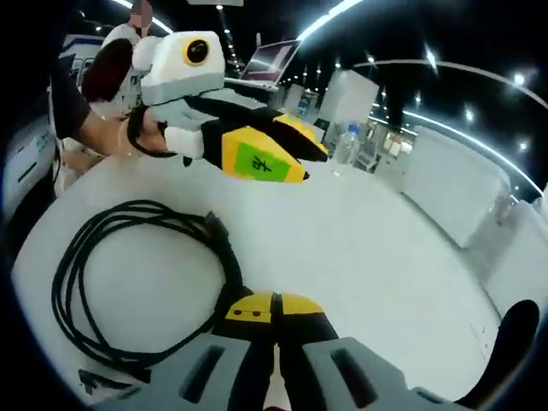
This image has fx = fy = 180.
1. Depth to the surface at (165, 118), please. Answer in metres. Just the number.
0.102
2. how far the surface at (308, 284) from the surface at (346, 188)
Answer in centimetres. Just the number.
29.4
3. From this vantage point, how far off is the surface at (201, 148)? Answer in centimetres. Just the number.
10.4
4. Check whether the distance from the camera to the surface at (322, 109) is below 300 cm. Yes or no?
no
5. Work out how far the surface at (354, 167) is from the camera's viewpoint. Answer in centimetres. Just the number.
65.3
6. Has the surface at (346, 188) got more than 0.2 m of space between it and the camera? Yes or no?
yes
